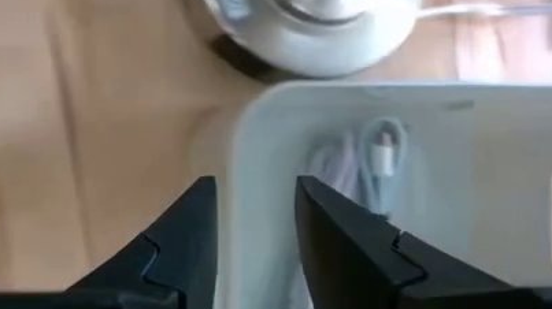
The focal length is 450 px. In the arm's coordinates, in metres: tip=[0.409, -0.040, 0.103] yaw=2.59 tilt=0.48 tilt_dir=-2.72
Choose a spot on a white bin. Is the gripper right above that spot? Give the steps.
White bin: at (500, 141)
Going straight down, the gripper lands at: (181, 169)
Gap right in the image: about 0.178 m
Gap up in the image: about 0.013 m
Image right, in the arm's axes = (cos(yaw), sin(yaw)) = (cos(2.59), sin(2.59)) = (-0.852, 0.524)
Image up, in the arm's axes = (-sin(yaw), cos(yaw)) = (-0.524, -0.852)
Move = gap right * image right + gap up * image up = 0.178 * (-0.852, 0.524) + 0.013 * (-0.524, -0.852) = (-0.158, 0.082) m
Target = tip + move = (0.409, -0.040) + (-0.158, 0.082) = (0.251, 0.042) m
Distance to move = sqrt((-0.158)^2 + 0.082^2) = 0.178 m
Lined up (within 0.02 m)? 0.178 >= 0.02, so no
